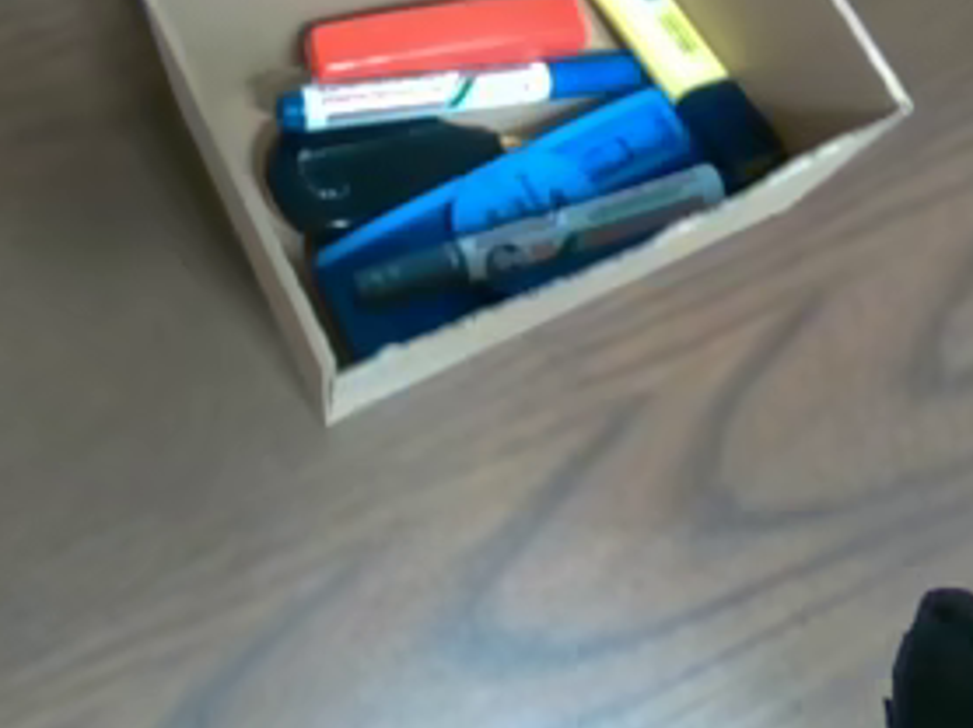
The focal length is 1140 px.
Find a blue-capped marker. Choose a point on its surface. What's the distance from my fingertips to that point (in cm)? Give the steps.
Where the fingertips would meet: pixel (350, 650), depth ≈ 9.5 cm
Blue-capped marker: pixel (365, 103), depth ≈ 39.7 cm
Ahead = object depth - fingertip depth = 39.7 - 9.5 = 30.2 cm
Right of the fingertips ≈ 0.2 cm
Down from the fingertips ≈ -8.4 cm
Total distance = sqrt(ahead^2 + right^2 + down^2) = sqrt(30.2^2 + 0.2^2 + (-8.4)^2) = 31.3 cm
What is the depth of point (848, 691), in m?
0.379
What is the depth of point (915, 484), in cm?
39.9
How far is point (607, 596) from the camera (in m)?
0.385
